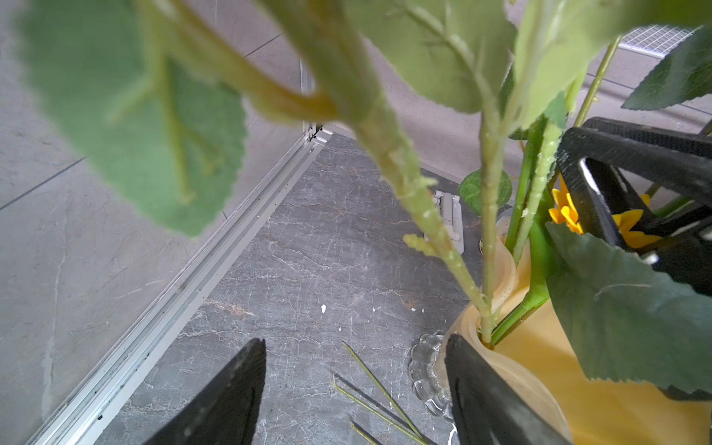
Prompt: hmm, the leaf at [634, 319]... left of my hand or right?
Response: Right.

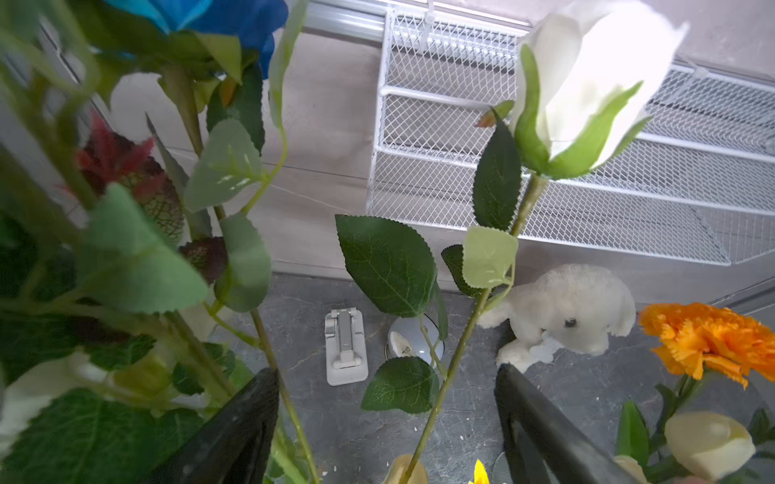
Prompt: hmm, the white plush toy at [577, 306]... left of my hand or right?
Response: Right.

